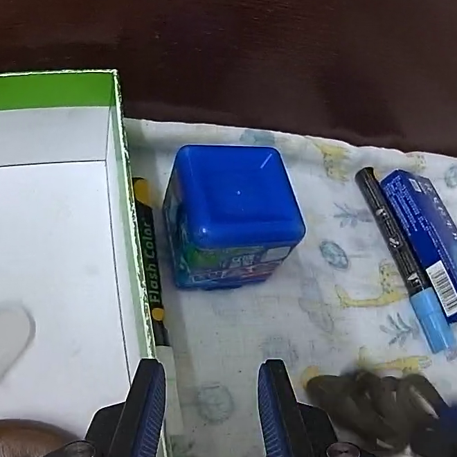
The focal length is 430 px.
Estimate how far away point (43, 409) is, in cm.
17.3
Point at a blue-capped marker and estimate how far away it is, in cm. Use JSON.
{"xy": [399, 247], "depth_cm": 26.0}
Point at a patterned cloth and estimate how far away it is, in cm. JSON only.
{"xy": [254, 344], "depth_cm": 21.6}
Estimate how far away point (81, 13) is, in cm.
16.5
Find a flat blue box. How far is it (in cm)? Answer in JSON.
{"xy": [434, 247], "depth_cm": 24.3}
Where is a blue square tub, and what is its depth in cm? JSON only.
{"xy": [237, 212], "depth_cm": 18.3}
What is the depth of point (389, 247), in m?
0.271
